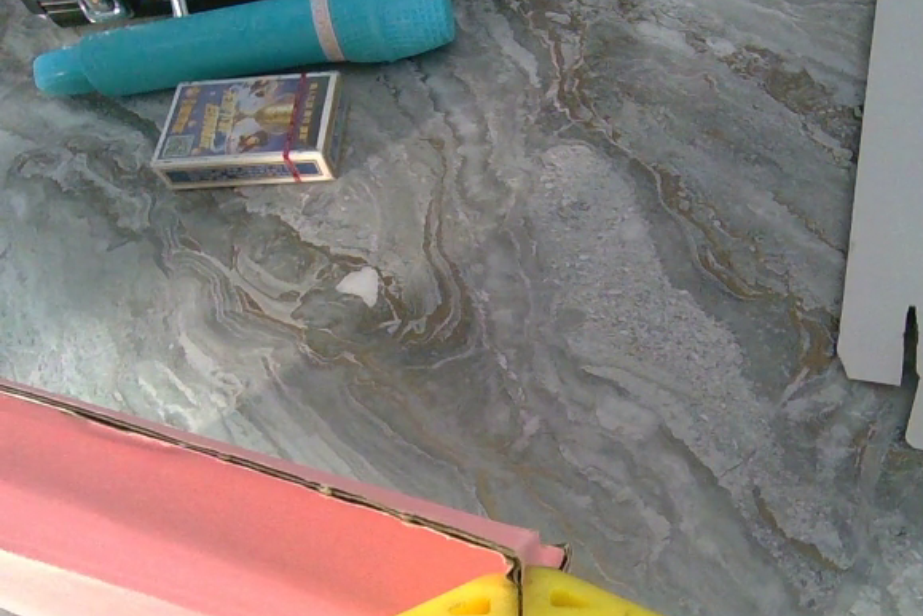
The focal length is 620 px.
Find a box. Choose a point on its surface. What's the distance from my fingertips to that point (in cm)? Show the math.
Where the fingertips would meet: at (519, 605), depth ≈ 9.3 cm
Box: at (260, 130), depth ≈ 31.0 cm
Ahead = object depth - fingertip depth = 31.0 - 9.3 = 21.7 cm
Right of the fingertips ≈ -12.7 cm
Down from the fingertips ≈ -15.5 cm
Total distance = sqrt(ahead^2 + right^2 + down^2) = sqrt(21.7^2 + (-12.7)^2 + (-15.5)^2) = 29.5 cm
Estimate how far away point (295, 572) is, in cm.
9.9
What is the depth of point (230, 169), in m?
0.31
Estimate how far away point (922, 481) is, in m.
0.23
